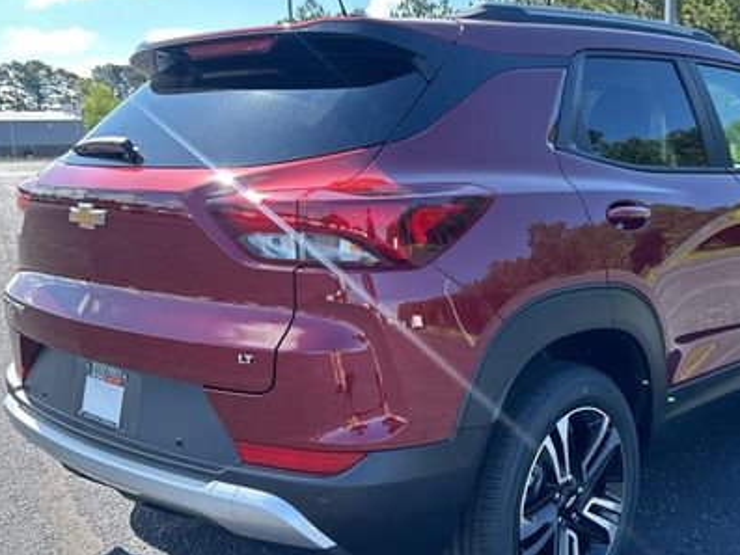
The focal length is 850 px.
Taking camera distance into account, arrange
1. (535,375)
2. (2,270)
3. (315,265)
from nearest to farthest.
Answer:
1. (315,265)
2. (535,375)
3. (2,270)

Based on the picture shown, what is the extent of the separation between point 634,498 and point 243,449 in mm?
1366

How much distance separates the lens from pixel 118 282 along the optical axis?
2453mm

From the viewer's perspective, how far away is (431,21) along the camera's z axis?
8.24ft

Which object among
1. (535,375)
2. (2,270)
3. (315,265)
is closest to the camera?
(315,265)

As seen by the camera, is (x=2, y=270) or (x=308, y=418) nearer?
(x=308, y=418)

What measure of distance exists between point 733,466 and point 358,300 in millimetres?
2489

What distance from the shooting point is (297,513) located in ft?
6.86

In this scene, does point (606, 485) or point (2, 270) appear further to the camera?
point (2, 270)

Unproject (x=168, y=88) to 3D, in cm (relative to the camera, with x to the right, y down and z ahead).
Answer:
(-66, -62, 290)

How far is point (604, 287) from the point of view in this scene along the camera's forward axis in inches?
98.0

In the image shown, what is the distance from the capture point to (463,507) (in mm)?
2229

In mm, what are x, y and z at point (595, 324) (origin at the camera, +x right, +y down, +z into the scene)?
(671, 142, 2476)

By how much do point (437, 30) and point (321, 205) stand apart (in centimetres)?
71

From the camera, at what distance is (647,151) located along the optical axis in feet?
9.44

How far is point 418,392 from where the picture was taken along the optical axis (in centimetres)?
207

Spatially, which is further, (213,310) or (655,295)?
(655,295)

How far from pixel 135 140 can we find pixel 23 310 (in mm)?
658

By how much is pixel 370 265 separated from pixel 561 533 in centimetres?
113

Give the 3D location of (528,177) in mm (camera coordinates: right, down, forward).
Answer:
(444, -279, 2352)

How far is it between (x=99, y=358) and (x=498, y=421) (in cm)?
114

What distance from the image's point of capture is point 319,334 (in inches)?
80.5

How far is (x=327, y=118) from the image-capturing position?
2.28m
